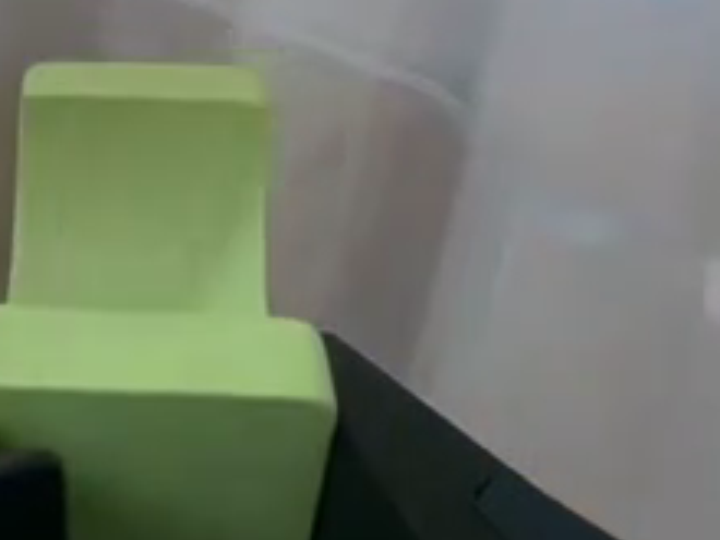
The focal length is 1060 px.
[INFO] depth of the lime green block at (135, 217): 4.6 inches
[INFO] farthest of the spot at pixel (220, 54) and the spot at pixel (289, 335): the spot at pixel (220, 54)
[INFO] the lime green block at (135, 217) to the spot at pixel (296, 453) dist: 1.6 inches
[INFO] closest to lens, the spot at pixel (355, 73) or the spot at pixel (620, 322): the spot at pixel (355, 73)
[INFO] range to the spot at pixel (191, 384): 3.2 inches
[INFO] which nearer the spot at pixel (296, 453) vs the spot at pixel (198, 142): the spot at pixel (296, 453)
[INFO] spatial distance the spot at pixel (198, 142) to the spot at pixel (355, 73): 2.2 inches
